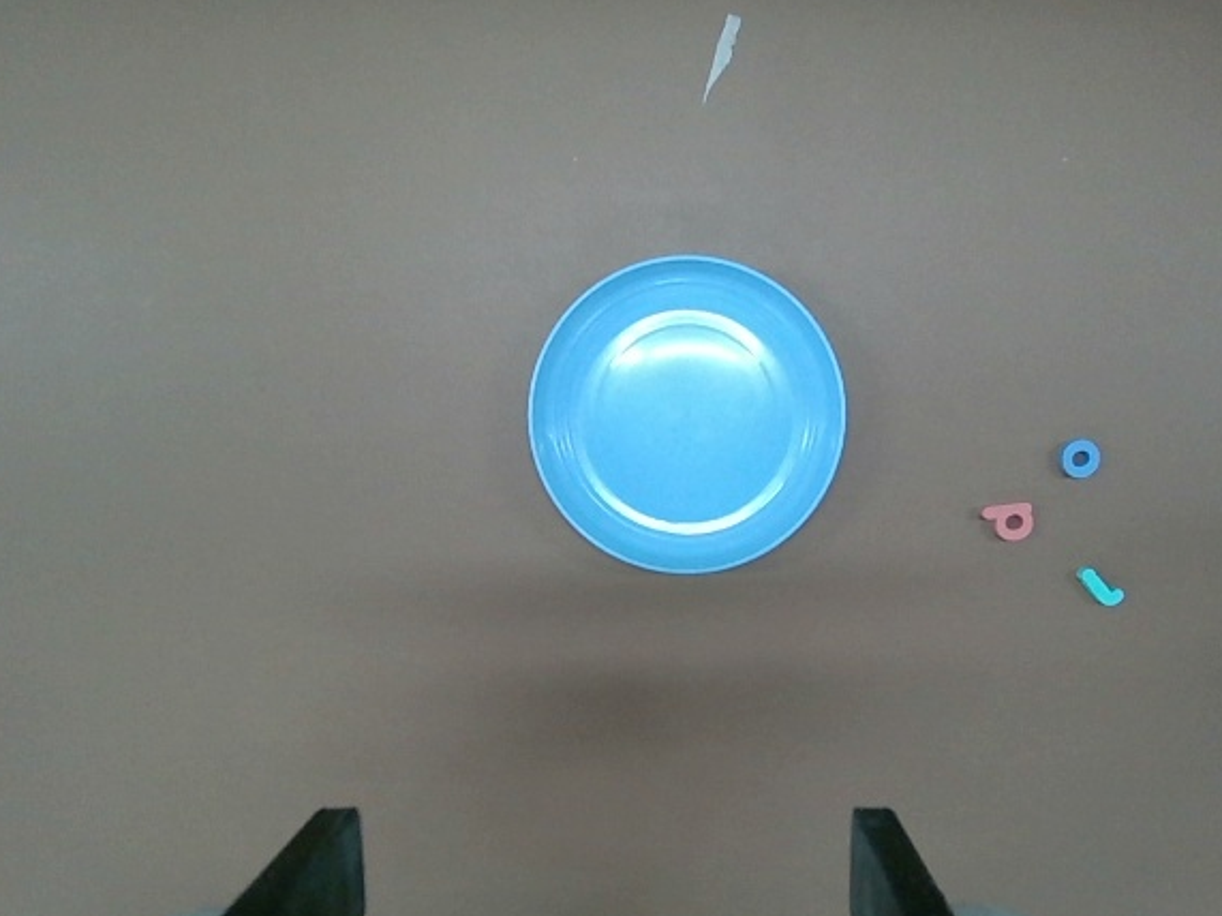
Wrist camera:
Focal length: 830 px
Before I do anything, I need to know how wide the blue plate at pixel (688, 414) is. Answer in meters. Maybe 0.198 meters.
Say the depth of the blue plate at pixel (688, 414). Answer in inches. Its depth is about 21.1 inches.
